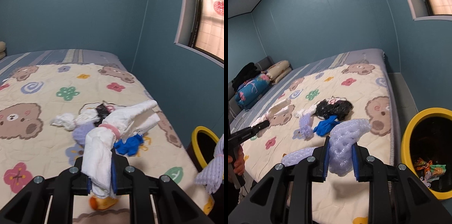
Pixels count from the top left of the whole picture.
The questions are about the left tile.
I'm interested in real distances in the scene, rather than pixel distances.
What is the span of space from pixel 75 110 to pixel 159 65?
103.9 cm

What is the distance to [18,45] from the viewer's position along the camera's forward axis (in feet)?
3.641

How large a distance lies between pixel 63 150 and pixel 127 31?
5.549 ft

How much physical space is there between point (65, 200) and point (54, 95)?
446 millimetres

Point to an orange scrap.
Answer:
(100, 202)

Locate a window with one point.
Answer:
[221, 32]

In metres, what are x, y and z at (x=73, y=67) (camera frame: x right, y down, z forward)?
(-0.222, -0.269, 0.632)

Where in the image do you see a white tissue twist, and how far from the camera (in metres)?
[72, 121], 0.311 metres

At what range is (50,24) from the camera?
3.568ft

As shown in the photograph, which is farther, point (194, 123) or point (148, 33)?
point (148, 33)

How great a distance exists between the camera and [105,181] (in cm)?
7.6

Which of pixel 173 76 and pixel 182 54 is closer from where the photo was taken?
pixel 182 54

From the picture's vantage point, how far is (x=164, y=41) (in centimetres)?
93.2

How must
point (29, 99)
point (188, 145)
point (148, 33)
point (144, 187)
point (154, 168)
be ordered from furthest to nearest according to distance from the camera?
point (148, 33) > point (188, 145) > point (29, 99) > point (154, 168) > point (144, 187)

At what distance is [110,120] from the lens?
0.123 metres

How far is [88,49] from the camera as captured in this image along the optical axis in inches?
57.51

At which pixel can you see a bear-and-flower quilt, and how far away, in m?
(11,96), 0.365 m

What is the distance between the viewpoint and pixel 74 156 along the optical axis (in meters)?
0.257

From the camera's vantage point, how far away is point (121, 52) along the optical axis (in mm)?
1555

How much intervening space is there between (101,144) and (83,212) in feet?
0.585

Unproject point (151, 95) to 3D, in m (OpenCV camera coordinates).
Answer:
(0.434, -0.183, 1.218)
